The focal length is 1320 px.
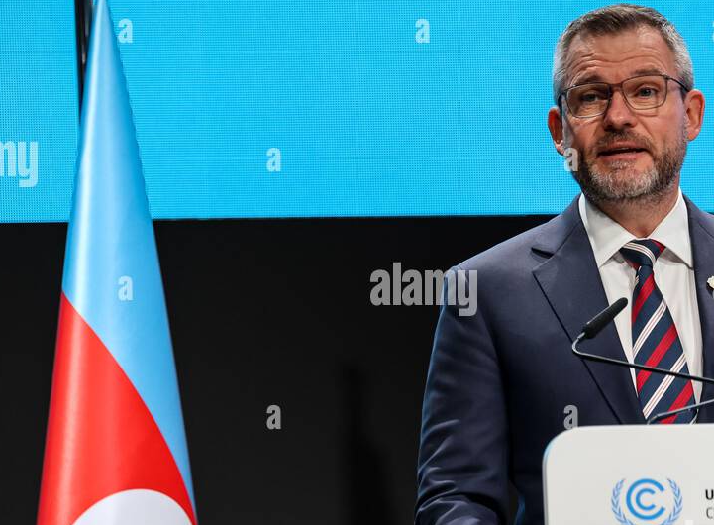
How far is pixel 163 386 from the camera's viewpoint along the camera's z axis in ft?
9.10

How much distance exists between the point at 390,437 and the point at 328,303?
36 cm

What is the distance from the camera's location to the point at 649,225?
2.24 m

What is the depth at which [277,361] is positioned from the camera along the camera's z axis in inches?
127

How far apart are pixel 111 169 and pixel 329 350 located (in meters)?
0.72

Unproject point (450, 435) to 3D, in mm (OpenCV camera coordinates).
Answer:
(148, 276, 2098)

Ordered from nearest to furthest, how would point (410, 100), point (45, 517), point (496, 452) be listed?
point (496, 452) → point (45, 517) → point (410, 100)

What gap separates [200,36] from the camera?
3178 millimetres

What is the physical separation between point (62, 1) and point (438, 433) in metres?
1.61

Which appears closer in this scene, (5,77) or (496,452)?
(496,452)

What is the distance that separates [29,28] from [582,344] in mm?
1735

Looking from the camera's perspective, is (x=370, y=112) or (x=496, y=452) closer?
(x=496, y=452)

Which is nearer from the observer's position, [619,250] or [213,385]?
[619,250]

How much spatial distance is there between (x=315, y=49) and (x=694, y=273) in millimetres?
1311

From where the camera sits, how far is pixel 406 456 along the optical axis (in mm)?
3205

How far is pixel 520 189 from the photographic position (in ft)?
10.2

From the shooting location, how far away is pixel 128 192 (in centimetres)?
283

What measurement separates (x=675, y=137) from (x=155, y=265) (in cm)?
117

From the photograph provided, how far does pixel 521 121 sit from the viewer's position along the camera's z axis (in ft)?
10.2

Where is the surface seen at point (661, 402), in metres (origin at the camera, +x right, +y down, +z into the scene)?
(0.47, 0.22, 2.01)

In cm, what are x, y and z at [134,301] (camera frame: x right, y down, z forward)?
(-46, 8, 277)

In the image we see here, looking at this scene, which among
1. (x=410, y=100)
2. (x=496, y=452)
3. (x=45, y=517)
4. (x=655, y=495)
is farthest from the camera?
(x=410, y=100)

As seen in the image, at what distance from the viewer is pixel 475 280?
7.33 ft
